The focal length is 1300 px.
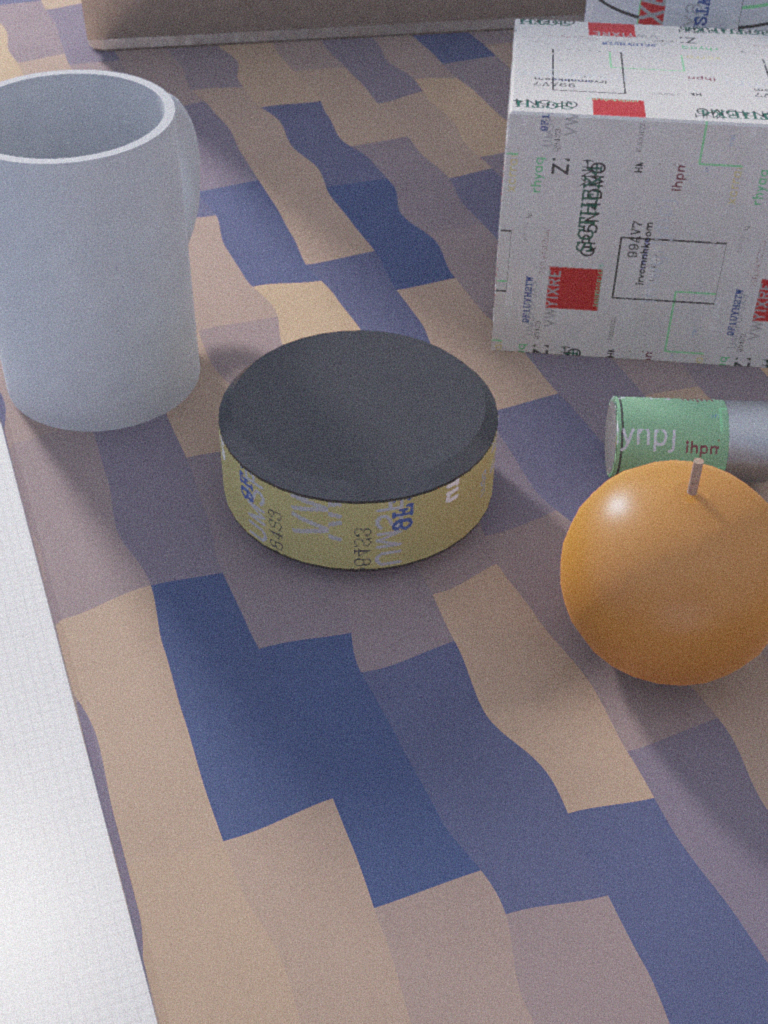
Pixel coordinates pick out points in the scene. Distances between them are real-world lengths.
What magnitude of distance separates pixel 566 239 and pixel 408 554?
13.4 centimetres

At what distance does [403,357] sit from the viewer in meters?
0.41

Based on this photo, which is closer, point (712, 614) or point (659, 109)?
point (712, 614)

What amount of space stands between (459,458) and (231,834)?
12.5 centimetres

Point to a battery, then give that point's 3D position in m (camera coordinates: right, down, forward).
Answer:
(688, 434), at (0.094, -0.024, 0.403)

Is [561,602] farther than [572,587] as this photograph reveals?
Yes

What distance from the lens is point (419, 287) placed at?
0.51 metres

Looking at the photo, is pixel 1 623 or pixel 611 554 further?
pixel 1 623

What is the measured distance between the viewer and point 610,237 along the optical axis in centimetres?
44.1

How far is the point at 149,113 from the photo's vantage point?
421 mm

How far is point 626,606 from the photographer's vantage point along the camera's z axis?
324 millimetres

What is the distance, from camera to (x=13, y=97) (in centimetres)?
41.9

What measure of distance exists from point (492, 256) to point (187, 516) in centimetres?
19.3

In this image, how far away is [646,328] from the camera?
1.518 feet

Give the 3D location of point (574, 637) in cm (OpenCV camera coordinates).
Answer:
(5.4, 3.6, 36.7)

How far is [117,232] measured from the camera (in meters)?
0.39

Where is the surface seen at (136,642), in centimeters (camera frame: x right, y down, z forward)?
(-6.9, 3.7, 36.4)

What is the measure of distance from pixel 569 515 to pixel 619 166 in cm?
11.7
